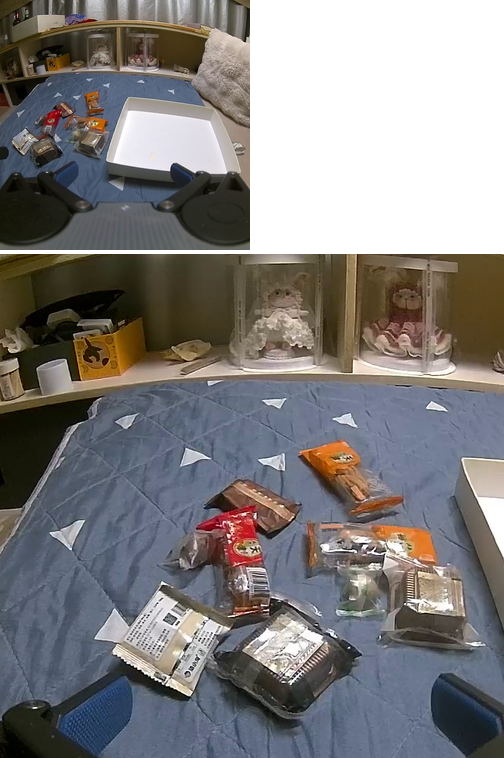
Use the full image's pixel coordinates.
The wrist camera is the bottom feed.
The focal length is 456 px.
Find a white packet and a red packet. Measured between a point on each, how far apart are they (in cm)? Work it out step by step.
White packet: at (170, 638), depth ≈ 33.1 cm
Red packet: at (243, 556), depth ≈ 39.7 cm
Gap in the image plane ≈ 8.0 cm
Depth gap = 39.7 - 33.1 = 6.6 cm
Distance = √(gap in the image plane² + depth gap²) = √(8.0² + 6.6²) = 10.4 cm
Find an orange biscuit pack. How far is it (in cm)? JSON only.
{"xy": [349, 480], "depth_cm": 49.1}
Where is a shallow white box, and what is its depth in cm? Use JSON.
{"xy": [495, 553], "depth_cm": 38.8}
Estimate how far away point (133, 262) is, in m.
0.830
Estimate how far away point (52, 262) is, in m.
0.572
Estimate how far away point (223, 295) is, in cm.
88.9
